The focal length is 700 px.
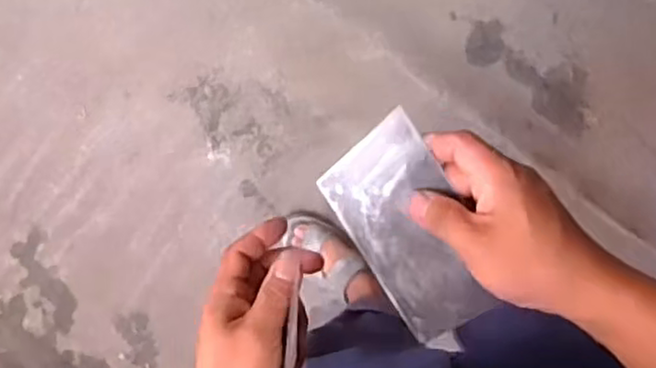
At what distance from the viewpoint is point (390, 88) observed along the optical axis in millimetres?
1253

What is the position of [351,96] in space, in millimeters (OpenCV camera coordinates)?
(41, -160, 1275)

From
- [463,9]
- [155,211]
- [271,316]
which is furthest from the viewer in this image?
[155,211]

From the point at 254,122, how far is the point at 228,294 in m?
0.871

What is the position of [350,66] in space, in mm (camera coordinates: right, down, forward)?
(39, -212, 1265)

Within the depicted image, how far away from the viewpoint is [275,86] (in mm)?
1285

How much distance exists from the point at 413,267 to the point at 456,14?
2.919 feet

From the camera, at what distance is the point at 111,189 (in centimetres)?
139.2

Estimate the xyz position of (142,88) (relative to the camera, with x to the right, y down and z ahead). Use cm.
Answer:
(-35.7, -18.3, 131.8)

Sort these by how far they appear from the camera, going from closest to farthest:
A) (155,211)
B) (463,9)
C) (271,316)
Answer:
(271,316) < (463,9) < (155,211)

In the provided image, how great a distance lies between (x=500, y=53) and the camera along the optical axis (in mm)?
1278

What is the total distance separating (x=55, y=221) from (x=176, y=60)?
0.453m

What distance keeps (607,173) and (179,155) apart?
0.791 meters

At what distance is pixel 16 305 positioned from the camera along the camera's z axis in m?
1.512

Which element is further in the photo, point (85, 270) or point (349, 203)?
point (85, 270)

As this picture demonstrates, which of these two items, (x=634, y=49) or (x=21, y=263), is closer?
(x=634, y=49)

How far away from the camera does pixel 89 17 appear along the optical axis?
4.239ft

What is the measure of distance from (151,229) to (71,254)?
0.202 meters

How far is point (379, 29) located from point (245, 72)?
253 millimetres

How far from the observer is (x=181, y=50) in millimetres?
1291

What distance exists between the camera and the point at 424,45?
4.119 ft

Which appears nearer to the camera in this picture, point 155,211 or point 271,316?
point 271,316

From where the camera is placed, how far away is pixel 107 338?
149.8cm
